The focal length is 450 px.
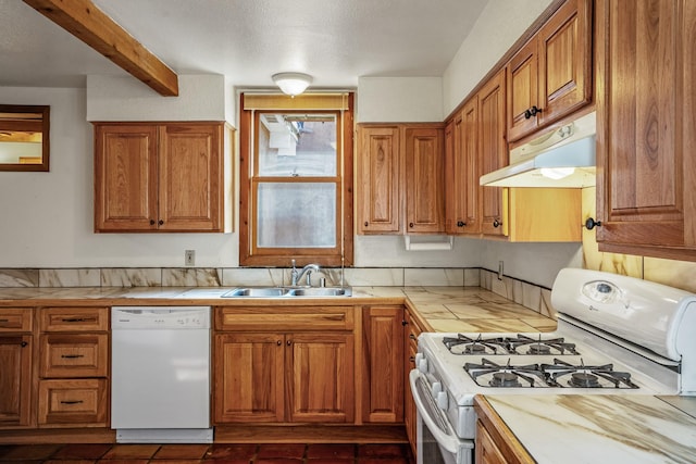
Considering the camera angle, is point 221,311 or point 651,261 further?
point 221,311

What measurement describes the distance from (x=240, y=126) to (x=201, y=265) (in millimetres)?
1104

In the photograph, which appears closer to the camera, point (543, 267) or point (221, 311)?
point (543, 267)

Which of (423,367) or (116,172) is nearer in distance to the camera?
(423,367)

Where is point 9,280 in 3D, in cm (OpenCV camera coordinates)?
(-251, 36, 336)

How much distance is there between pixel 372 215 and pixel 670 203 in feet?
7.68

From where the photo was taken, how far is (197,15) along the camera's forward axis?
2316 millimetres

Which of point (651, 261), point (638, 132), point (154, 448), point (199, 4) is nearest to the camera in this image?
point (638, 132)

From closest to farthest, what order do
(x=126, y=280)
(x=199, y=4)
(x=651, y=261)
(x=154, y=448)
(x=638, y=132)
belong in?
(x=638, y=132)
(x=651, y=261)
(x=199, y=4)
(x=154, y=448)
(x=126, y=280)

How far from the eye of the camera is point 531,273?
2479mm

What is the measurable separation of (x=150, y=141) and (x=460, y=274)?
95.8 inches

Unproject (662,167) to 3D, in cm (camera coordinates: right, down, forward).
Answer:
(62, -13, 90)

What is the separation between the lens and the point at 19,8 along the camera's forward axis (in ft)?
7.29

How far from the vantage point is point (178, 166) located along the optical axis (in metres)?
3.15

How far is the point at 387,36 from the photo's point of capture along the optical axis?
257 centimetres

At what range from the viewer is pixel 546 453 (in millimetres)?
875

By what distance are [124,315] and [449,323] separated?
78.4 inches

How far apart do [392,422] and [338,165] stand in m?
1.87

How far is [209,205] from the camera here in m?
3.15

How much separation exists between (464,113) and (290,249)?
5.37ft

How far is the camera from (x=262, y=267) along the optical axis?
3441 millimetres

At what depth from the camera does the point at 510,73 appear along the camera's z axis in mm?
1900

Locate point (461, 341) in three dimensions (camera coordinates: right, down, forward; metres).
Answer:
(0.43, 0.41, 1.70)
